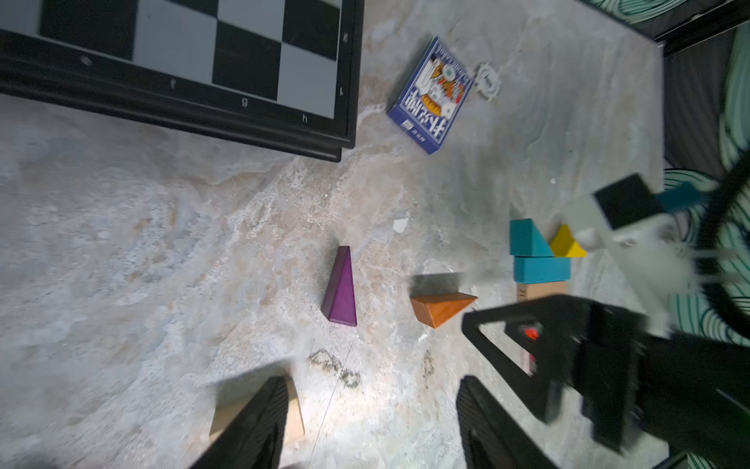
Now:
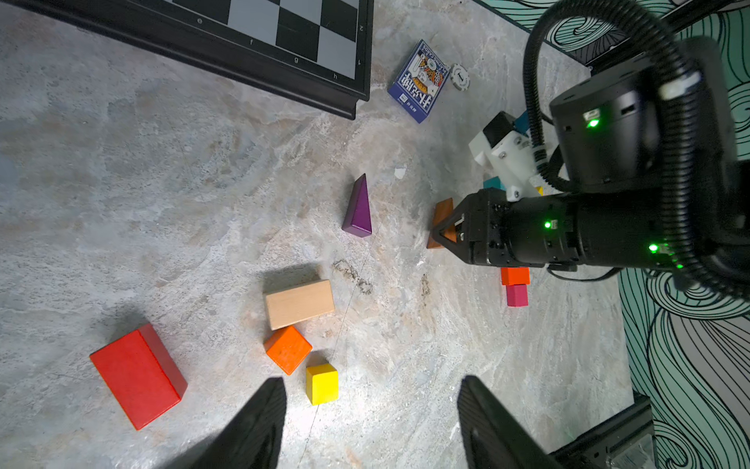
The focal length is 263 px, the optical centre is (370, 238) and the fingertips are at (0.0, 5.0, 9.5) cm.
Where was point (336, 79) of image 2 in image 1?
[307, 122]
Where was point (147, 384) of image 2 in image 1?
out of view
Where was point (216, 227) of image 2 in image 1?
[149, 335]
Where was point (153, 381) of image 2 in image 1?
out of view
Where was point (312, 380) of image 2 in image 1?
out of view
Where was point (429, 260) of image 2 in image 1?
[435, 332]
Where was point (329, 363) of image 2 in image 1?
out of view
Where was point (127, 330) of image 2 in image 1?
out of view
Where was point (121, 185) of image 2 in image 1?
[8, 300]
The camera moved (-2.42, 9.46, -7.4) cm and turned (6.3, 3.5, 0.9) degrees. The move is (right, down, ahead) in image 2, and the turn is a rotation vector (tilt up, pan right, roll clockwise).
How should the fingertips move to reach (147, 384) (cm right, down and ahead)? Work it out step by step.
Same point in image 1: out of view, so can't triangulate
Depth by eye ≈ 18.4 cm
Right of the camera ≈ -15.6 cm
Down from the camera ≈ 9.5 cm
From the fingertips = (right, down, depth) − fingertips = (-15.6, 9.5, 18.4) − (0.0, 5.0, 9.5) = (-15.6, 4.5, 8.9) cm
Between the fingers? no
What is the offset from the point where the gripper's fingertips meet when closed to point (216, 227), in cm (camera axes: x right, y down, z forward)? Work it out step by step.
Same point in image 1: (149, 335)
Lens distortion: small
Without the rotation = (149, 335) rotated by (-6.3, -3.5, -0.9) degrees = (109, 380)
Disparity in y = 380 − 227 = 153 px
Pixels from centre = 380 − 238 = 142 px
Depth = (focal length × move down − pixels from centre × move ahead) ÷ disparity = (263 × 9.46 − 142 × (-7.4)) ÷ 153 = (2487.98 − (-1050.8)) ÷ 153 = 3538.78 ÷ 153 = 23.1 cm
Right of the camera = (x − centre x) × depth ÷ focal length = (216 − 370) × 23.1 ÷ 263 = -13.5 cm
Down from the camera = (y − centre y) × depth ÷ focal length = (227 − 238) × 23.1 ÷ 263 = -1.0 cm
From the fingertips = (right, down, depth) − fingertips = (-13.5, -1.0, 23.1) − (0.0, 5.0, 9.5) = (-13.5, -6.0, 13.6) cm
Between the fingers? no
